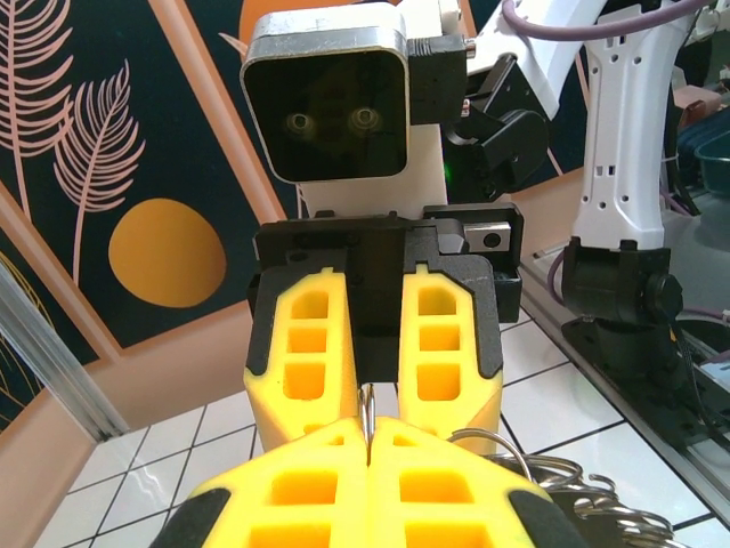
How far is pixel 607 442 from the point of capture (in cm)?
40.1

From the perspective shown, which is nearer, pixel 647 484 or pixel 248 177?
pixel 647 484

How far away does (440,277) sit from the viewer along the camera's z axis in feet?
0.44

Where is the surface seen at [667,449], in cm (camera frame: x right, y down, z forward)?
(25.7, 14.5, 37.6)

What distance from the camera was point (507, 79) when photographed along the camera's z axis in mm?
252

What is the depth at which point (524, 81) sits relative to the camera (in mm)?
261

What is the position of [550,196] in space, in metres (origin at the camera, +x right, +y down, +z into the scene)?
(0.299, -0.127, 0.716)

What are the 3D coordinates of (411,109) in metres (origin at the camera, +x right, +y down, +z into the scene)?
(0.014, -0.047, 0.128)

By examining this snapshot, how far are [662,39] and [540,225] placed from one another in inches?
15.88

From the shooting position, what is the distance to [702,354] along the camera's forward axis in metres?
0.45

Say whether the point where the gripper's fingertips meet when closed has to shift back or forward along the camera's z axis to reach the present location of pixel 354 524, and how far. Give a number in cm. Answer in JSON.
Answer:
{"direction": "back", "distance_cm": 3.6}

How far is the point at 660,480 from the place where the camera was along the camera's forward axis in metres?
0.35

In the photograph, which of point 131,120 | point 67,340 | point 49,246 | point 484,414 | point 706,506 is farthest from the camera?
point 67,340

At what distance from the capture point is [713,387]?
401mm

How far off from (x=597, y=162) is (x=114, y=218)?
25.36 inches

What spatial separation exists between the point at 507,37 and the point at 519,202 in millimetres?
466

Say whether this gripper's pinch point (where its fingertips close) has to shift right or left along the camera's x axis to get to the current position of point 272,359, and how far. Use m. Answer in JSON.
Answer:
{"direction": "left", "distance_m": 0.026}

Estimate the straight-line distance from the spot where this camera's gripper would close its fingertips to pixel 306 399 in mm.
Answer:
32

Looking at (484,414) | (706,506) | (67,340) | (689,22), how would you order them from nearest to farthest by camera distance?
1. (484,414)
2. (706,506)
3. (689,22)
4. (67,340)

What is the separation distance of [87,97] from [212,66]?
177 mm

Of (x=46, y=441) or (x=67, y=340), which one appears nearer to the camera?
(x=46, y=441)

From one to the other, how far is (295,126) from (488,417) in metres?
0.09

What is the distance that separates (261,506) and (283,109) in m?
0.10

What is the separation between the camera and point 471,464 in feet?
0.23

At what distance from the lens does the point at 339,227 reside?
6.07 inches

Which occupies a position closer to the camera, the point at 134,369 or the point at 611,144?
the point at 611,144

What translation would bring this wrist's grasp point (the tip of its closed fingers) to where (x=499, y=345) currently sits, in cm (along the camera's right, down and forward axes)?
(3.4, -1.6, 2.3)
